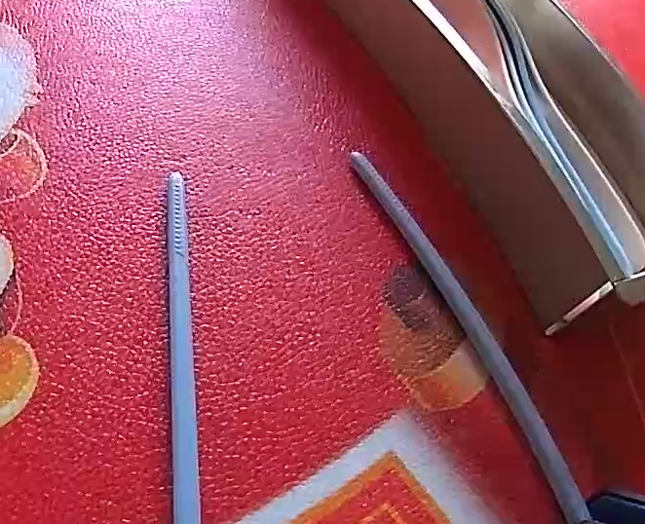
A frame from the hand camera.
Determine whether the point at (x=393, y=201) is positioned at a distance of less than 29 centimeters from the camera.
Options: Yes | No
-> Yes
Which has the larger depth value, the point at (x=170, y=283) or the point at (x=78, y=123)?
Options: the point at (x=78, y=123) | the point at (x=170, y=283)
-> the point at (x=78, y=123)
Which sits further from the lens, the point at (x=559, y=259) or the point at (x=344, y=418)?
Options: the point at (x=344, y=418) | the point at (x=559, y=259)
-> the point at (x=559, y=259)
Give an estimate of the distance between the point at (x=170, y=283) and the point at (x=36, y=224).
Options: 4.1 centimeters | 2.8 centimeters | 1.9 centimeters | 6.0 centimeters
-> 4.1 centimeters
